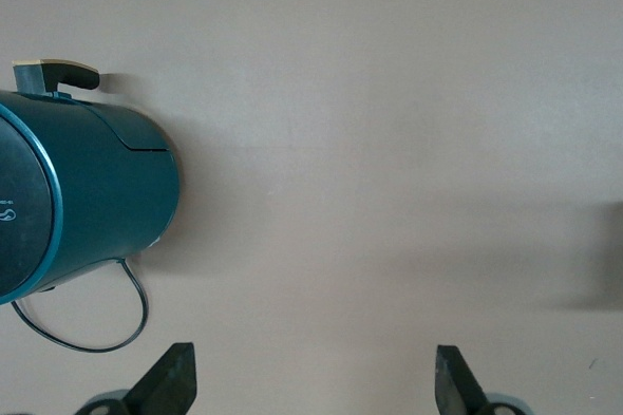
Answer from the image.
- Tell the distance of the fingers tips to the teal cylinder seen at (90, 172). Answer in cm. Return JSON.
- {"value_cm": 35.5}
